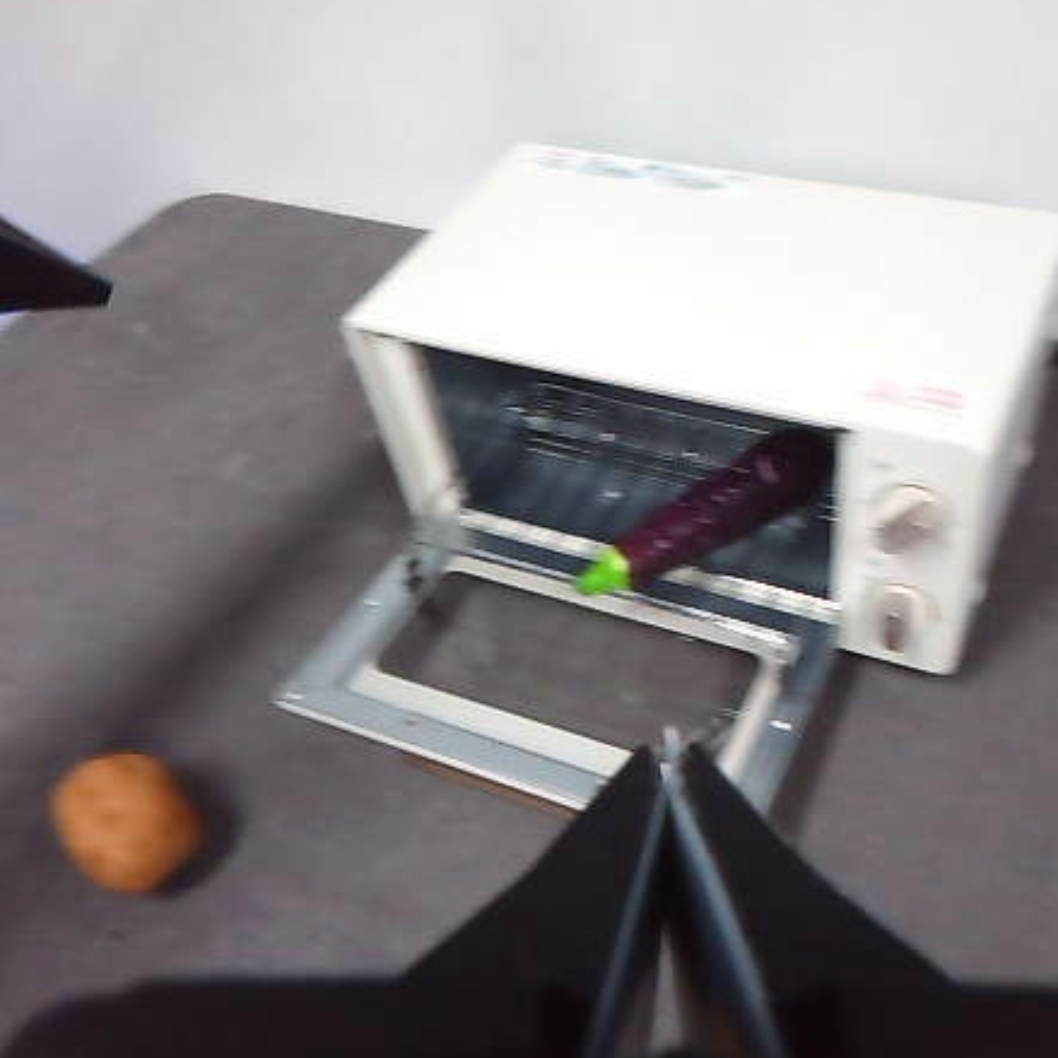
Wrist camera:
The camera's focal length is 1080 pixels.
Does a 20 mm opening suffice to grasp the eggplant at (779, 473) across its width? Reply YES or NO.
NO
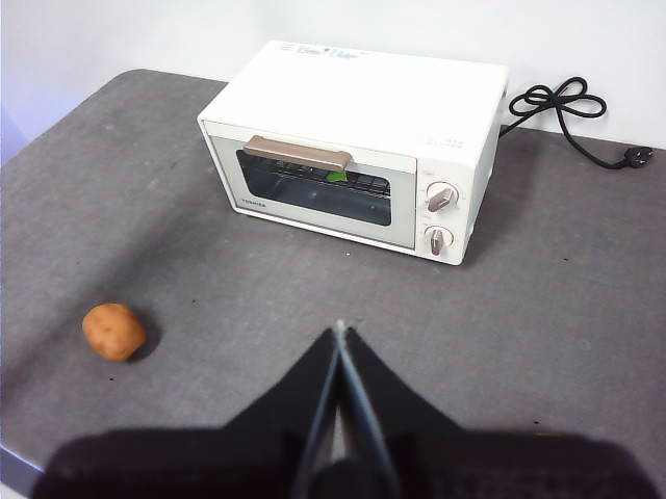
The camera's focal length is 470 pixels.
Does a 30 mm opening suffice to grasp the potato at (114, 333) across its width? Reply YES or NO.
NO
